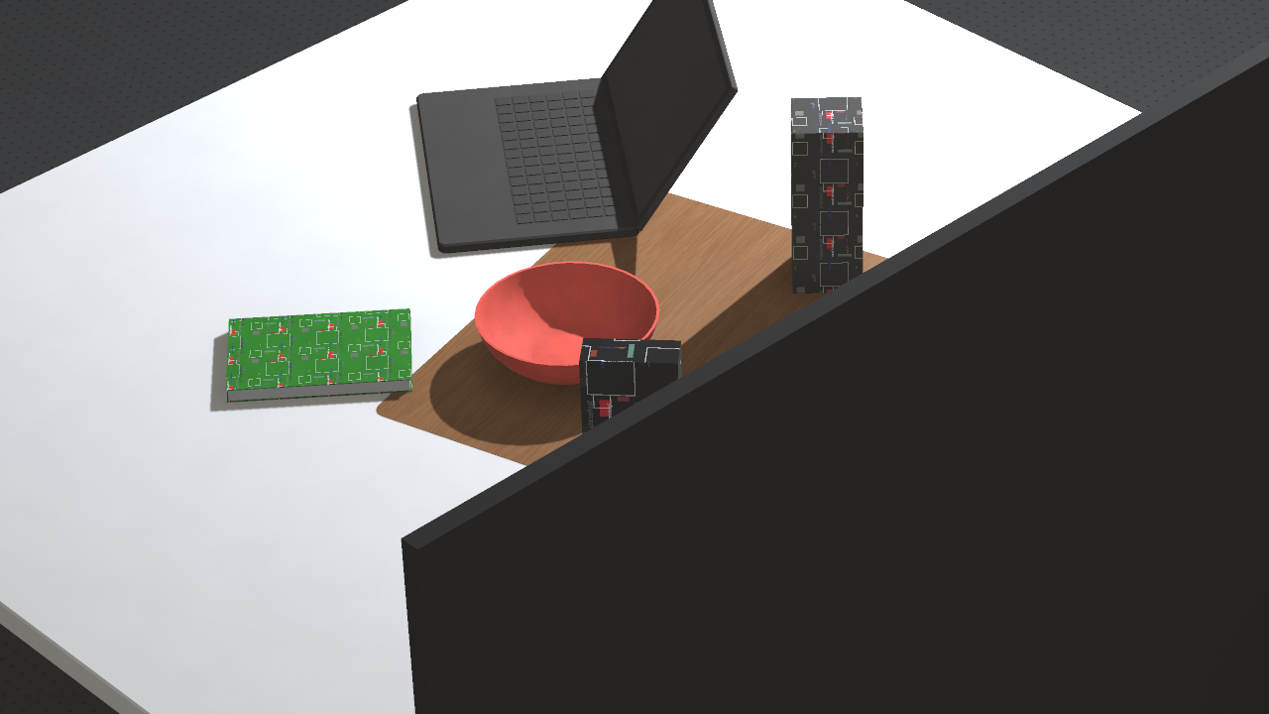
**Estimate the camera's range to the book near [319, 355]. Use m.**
3.90

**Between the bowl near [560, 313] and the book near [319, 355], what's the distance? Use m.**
0.25

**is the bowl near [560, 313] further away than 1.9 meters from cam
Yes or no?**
yes

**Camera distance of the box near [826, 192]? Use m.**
3.92

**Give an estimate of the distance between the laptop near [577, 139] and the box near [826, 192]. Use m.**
0.41

